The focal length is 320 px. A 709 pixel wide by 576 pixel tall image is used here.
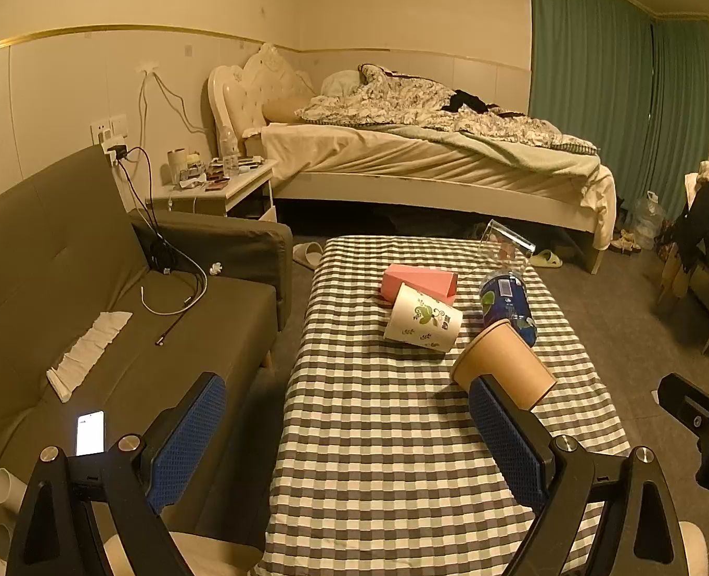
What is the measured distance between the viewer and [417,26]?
2.04 m

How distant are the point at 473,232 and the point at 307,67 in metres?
2.16

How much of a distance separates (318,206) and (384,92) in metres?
0.81

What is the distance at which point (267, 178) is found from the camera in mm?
1332

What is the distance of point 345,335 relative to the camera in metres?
0.40

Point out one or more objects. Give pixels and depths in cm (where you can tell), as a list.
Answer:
- grey sofa (73,307): 60.0 cm
- lit phone (89,433): 41.2 cm
- clear glass cup (504,244)
- pink cup (419,282)
- blue cup (507,302): 36.3 cm
- brown paper cup (504,367): 27.1 cm

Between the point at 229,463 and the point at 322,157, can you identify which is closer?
the point at 229,463

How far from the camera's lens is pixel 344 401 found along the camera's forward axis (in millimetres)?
323

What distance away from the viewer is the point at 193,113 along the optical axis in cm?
119.5

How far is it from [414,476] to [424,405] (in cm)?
8.4

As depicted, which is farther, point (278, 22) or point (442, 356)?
point (278, 22)

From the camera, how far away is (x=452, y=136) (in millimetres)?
1304

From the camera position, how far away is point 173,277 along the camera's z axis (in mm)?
851

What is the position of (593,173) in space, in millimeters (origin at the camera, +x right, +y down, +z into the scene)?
(1179, -560, 1177)

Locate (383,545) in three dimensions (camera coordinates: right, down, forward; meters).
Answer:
(0.025, 0.210, 0.199)

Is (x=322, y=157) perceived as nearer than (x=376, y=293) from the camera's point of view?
No

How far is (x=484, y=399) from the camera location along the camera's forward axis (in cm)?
10.1

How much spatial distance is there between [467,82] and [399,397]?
289.8cm
